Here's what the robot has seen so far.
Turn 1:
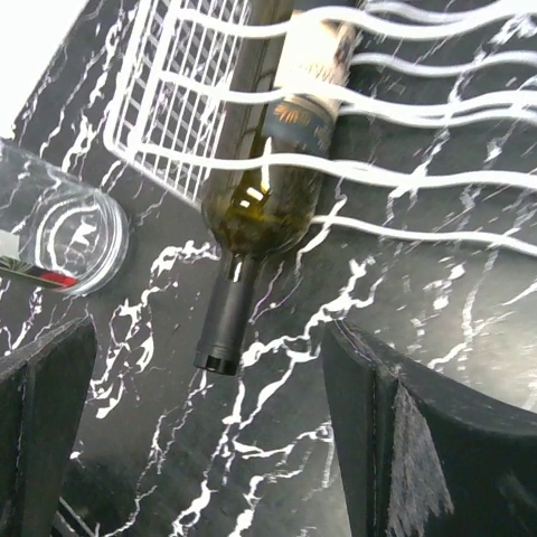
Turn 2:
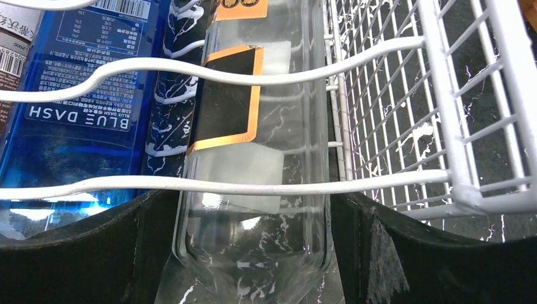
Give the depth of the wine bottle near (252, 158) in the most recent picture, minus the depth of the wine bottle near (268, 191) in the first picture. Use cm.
-18.0cm
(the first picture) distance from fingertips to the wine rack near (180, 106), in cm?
24.2cm
